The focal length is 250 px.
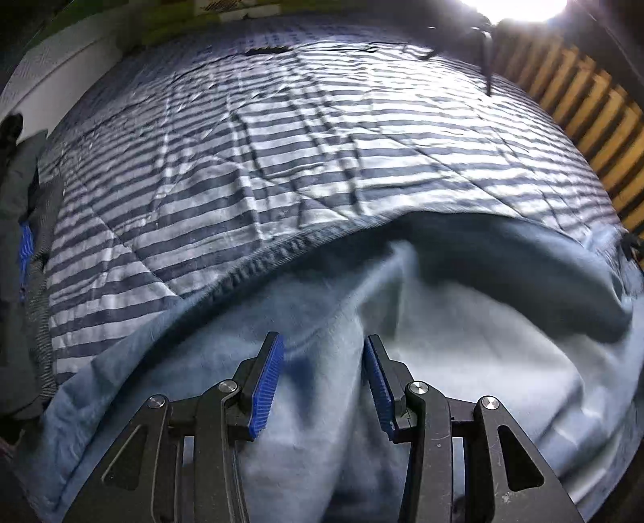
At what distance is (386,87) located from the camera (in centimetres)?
26.8

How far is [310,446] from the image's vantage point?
3.57 inches

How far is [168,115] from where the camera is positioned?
0.241 meters

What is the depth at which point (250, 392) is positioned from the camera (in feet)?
0.240

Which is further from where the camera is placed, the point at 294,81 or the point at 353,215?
the point at 294,81

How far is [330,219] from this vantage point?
0.563ft

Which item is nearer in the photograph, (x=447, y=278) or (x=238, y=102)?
(x=447, y=278)

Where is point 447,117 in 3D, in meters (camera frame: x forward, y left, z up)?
(0.225, -0.149, 0.185)

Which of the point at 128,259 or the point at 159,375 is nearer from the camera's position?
the point at 159,375

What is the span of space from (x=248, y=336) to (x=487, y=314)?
0.486 feet

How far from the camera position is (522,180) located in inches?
7.32

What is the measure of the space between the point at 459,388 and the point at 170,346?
168 millimetres

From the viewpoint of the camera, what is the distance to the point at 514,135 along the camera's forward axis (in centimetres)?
22.4

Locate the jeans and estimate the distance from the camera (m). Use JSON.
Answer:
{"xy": [463, 362], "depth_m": 0.122}

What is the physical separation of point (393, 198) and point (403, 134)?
0.099 meters

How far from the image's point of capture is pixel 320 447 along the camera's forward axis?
0.090 meters

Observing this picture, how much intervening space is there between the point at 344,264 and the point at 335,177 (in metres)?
0.089

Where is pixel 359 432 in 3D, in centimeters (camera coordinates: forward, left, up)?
(9.9, -1.8, -7.5)
